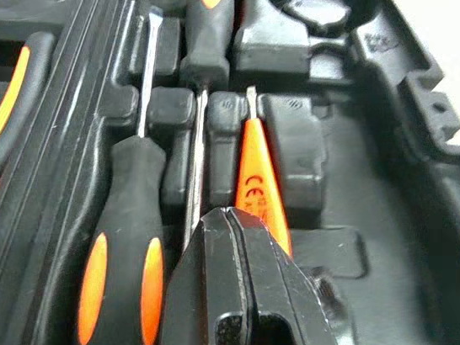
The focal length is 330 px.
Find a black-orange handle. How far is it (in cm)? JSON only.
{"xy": [122, 282], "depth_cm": 8.4}
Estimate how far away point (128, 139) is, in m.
0.115
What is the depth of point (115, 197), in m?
0.102
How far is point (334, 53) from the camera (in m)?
0.154
